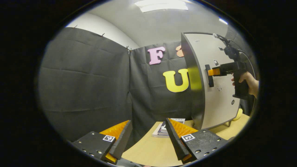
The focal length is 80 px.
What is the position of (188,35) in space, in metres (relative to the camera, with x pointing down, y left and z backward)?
(-0.432, -0.315, -0.382)

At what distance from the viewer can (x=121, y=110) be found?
828mm

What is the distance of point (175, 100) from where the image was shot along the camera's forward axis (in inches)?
33.54

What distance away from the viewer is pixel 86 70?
510 mm

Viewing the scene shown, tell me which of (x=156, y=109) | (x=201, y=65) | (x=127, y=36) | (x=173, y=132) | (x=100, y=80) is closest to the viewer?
(x=173, y=132)

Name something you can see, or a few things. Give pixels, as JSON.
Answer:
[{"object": "cabinet", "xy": [216, 92]}, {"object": "light wooden table", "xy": [150, 148]}]

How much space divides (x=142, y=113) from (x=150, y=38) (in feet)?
8.27

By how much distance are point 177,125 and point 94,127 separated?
2.470ft

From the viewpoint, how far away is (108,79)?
75.8cm

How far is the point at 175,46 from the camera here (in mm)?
995

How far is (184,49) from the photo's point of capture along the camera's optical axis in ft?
1.83

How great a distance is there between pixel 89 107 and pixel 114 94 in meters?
0.35

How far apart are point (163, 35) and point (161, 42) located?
1329 millimetres

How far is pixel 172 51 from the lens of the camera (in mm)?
997

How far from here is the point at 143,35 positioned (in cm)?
190.1

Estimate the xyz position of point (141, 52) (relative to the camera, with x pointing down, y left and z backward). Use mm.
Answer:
(-606, 108, -1130)

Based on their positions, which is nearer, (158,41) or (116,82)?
(116,82)

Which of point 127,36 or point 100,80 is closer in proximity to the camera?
point 100,80
